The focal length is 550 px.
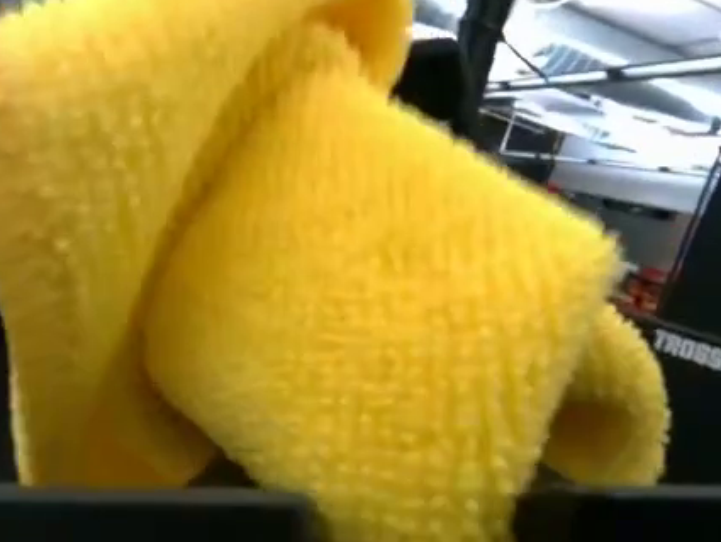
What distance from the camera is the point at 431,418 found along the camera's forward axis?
0.054 metres

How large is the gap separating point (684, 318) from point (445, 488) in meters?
2.189

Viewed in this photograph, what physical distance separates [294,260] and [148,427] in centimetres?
3.2

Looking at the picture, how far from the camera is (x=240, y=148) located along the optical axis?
0.067 meters

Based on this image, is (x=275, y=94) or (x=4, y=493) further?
(x=275, y=94)

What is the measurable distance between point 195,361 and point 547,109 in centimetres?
485.3

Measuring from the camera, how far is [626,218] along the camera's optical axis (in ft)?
14.534

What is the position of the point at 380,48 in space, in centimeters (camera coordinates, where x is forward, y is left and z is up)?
(8.1, -0.3, 3.2)

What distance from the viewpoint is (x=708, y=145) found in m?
4.329

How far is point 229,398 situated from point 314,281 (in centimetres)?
1.7

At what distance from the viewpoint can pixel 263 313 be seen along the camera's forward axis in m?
0.061

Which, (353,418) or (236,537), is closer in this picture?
(236,537)

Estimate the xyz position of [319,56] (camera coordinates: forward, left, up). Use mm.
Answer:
(71, 5, 27)

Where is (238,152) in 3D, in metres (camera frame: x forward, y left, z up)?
(0.067, 0.015, 0.015)

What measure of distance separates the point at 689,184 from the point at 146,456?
4889mm

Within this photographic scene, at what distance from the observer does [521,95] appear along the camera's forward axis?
4.524 m

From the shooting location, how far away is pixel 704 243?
1.949 m

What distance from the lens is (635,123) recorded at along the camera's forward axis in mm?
4428

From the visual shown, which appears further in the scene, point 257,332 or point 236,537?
point 257,332

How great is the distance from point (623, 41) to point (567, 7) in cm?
48.4

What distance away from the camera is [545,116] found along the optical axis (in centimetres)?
451.6
